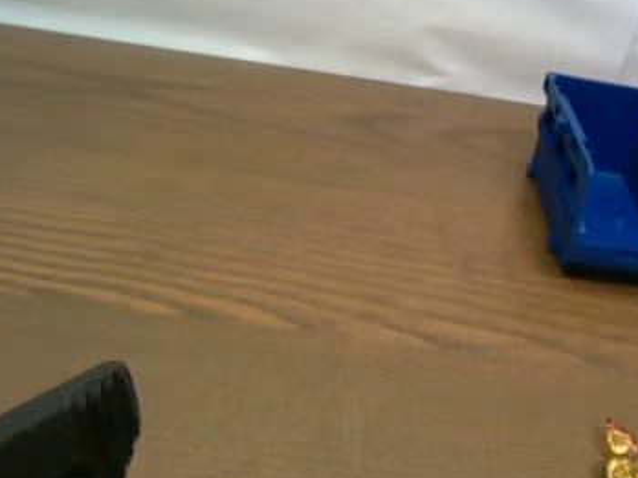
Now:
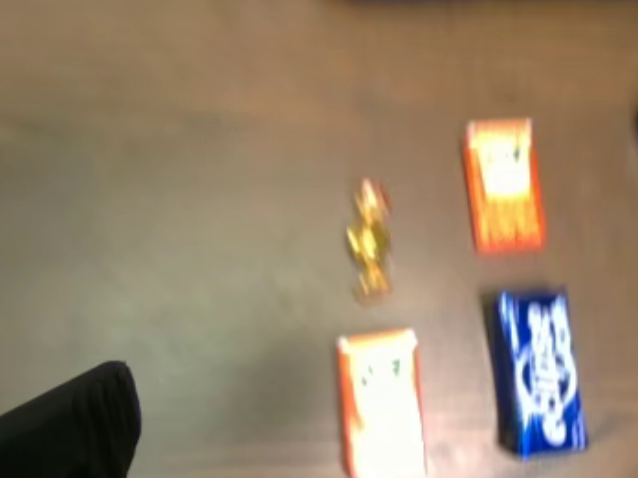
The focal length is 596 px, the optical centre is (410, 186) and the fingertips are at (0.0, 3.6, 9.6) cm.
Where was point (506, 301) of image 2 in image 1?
out of view
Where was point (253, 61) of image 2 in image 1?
[490, 306]
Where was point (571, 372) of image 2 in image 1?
out of view
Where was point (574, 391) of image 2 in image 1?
out of view
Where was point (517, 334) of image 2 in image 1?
out of view
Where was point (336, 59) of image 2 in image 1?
[564, 316]
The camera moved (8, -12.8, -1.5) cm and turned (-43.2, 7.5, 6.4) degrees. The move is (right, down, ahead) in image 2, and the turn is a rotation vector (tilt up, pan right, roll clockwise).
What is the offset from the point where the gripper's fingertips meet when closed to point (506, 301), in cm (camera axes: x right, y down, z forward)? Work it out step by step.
In image 1: out of view, so can't triangulate
Depth ≈ 30.5 cm
Right of the camera = (x - centre x) * depth / focal length = (506 - 410) * 30.5 / 596 = 4.9 cm
Down from the camera = (y - centre y) * depth / focal length = (301 - 186) * 30.5 / 596 = 5.9 cm
From the fingertips = (right, down, depth) - fingertips = (4.9, 5.9, 30.5) - (0.0, 3.6, 9.6) = (4.9, 2.3, 20.9) cm
Between the fingers? no
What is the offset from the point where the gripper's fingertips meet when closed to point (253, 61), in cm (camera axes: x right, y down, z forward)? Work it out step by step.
In image 1: (490, 306)
Lens distortion: small
Corrected for the turn = (490, 306) rotated by (43.2, -7.5, -6.4) degrees = (400, -189)
Shift in y = -189 - 61 = -250 px
Pixels from centre = -189 - 186 = -375 px
Depth = (focal length * move down - pixels from centre * move ahead) / shift = (596 * (-12.8) - (-375) * (-1.5)) / (-250) = (-7628.8 - 562.5) / (-250) = -8191.3 / (-250) = 32.8 cm
Right of the camera = (x - centre x) * depth / focal length = (253 - 410) * 32.8 / 596 = -8.6 cm
Down from the camera = (y - centre y) * depth / focal length = (61 - 186) * 32.8 / 596 = -6.9 cm
From the fingertips = (right, down, depth) - fingertips = (-8.6, -6.9, 32.8) - (0.0, 3.6, 9.6) = (-8.6, -10.5, 23.2) cm
Between the fingers? no
